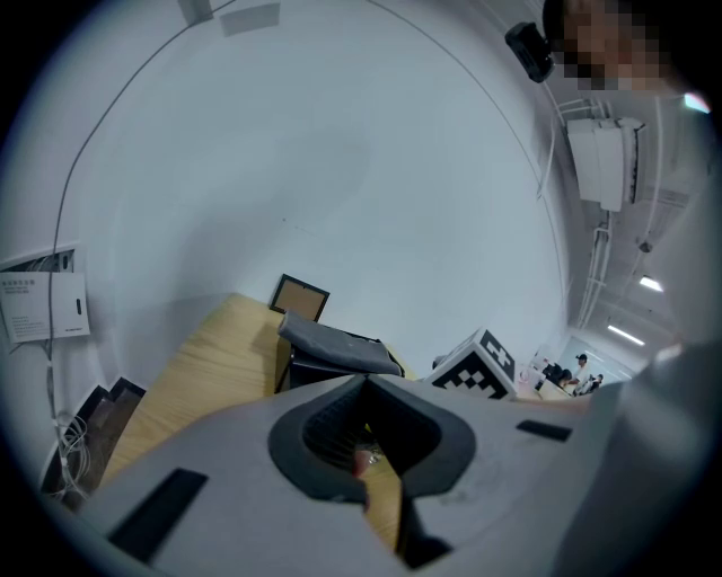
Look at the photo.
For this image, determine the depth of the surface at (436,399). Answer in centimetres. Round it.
about 7 centimeters
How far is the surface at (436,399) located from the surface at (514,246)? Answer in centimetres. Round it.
about 113 centimeters
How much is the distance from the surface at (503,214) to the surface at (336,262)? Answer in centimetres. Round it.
about 87 centimeters
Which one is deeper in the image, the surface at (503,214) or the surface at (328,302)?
the surface at (503,214)
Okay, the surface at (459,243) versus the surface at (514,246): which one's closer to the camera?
the surface at (459,243)
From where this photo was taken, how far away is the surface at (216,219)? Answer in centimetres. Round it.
about 35 centimeters
